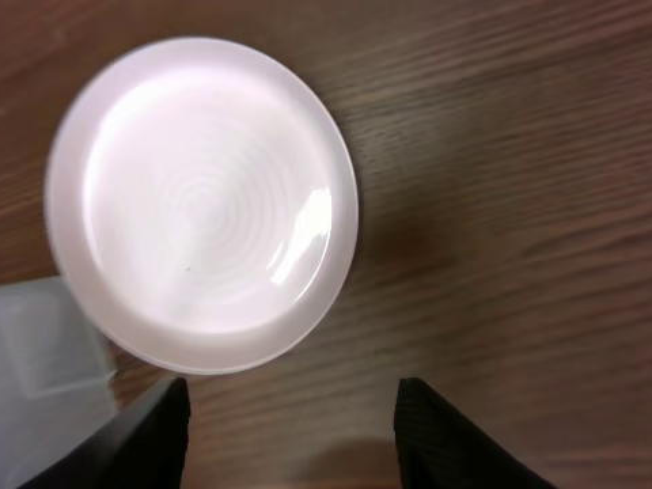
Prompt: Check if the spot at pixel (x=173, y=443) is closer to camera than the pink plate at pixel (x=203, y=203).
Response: Yes.

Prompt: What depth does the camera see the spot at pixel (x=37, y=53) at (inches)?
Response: 10.3 in.

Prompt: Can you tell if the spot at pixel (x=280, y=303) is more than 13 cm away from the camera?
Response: Yes.

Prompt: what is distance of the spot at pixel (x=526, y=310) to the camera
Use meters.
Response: 0.243 m.

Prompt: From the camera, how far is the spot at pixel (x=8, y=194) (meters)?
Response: 0.276 m.

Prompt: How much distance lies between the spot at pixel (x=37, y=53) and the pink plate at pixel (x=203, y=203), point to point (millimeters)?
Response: 146 mm.

